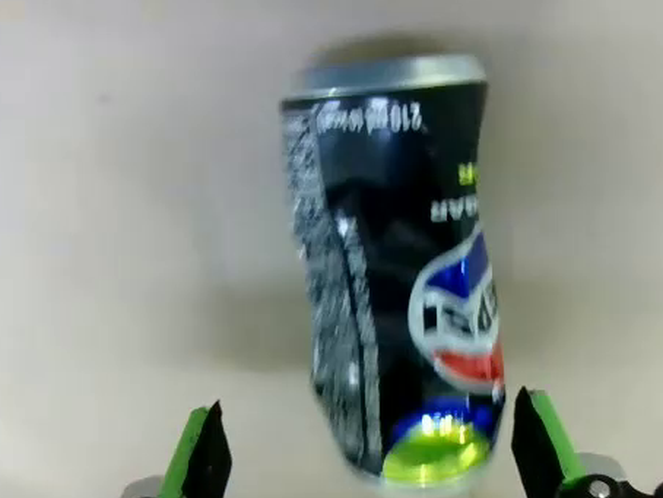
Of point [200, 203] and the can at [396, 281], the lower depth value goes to the can at [396, 281].
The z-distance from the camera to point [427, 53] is 14.3 cm.
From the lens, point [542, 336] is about 16.7 cm away.
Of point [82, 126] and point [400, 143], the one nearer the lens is point [400, 143].
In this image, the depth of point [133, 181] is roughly 16.4 cm.
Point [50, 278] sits 18.0 cm from the camera.
